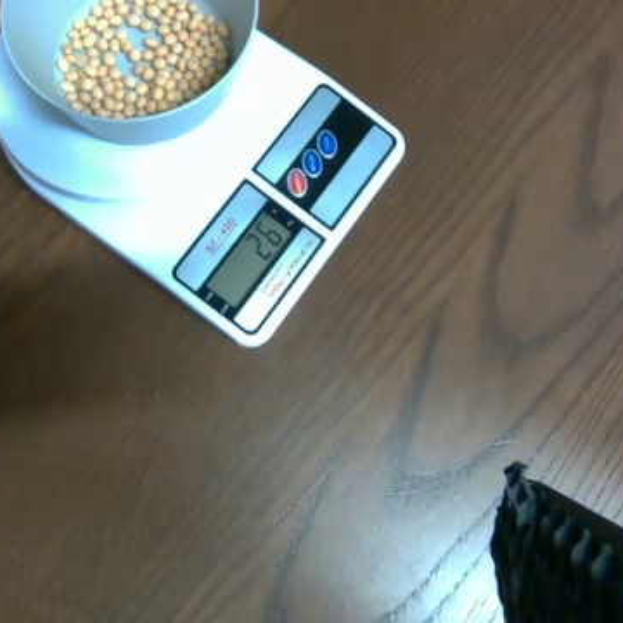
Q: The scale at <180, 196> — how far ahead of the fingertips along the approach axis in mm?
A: 227
